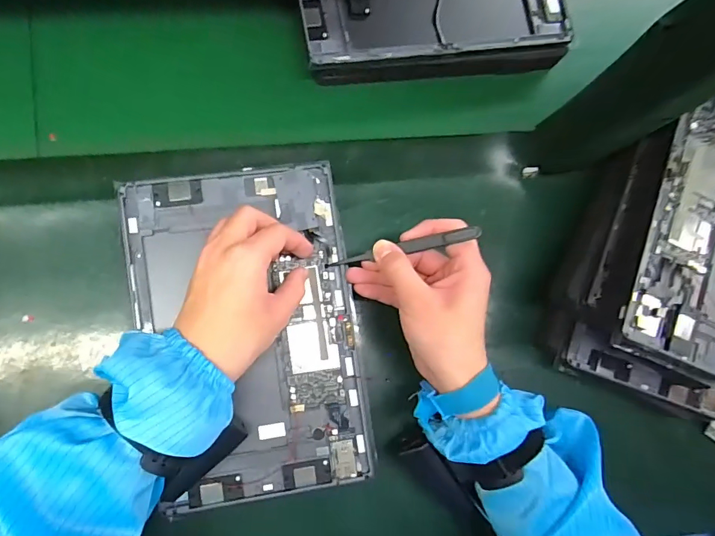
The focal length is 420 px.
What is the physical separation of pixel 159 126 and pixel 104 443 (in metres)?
0.273

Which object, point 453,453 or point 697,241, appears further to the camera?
point 697,241

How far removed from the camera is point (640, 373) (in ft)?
1.297

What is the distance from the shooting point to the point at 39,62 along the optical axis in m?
0.351

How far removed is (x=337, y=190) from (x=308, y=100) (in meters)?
0.105

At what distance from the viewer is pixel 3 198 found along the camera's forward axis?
312 millimetres

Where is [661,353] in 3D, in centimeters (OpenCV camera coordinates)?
(21.1, 6.3, 32.8)

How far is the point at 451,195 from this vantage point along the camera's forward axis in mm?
405

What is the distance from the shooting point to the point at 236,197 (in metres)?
0.336

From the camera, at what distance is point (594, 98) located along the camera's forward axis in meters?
0.361

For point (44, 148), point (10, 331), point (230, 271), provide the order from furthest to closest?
point (44, 148)
point (10, 331)
point (230, 271)

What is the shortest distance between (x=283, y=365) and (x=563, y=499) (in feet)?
0.711

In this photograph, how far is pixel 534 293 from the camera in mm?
401

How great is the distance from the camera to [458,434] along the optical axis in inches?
12.08

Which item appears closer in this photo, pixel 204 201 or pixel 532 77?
pixel 204 201

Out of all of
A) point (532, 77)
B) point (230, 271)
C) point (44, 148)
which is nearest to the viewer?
point (230, 271)

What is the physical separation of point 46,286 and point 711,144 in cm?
52.7

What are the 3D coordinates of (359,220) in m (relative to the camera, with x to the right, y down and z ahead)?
(-0.001, -0.041, 0.390)

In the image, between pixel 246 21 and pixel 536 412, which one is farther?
pixel 246 21

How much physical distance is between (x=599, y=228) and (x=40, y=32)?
0.503m

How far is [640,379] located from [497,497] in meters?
0.175

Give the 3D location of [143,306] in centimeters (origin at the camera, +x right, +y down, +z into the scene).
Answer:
(-16.4, 3.0, 30.5)

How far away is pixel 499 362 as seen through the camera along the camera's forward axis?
1.351ft
